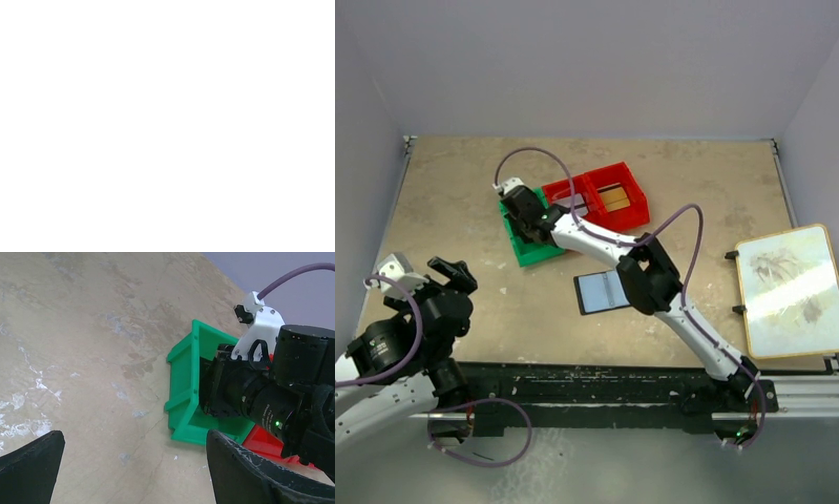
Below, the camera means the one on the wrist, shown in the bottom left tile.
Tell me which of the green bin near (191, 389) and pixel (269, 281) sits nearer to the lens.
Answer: The green bin near (191, 389)
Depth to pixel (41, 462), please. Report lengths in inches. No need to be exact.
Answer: 4 inches
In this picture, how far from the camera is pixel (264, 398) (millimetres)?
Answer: 303 millimetres
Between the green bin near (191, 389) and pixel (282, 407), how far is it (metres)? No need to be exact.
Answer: 0.13 metres
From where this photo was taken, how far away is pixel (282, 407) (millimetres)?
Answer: 282 millimetres
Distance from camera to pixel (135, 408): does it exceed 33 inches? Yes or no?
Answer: No
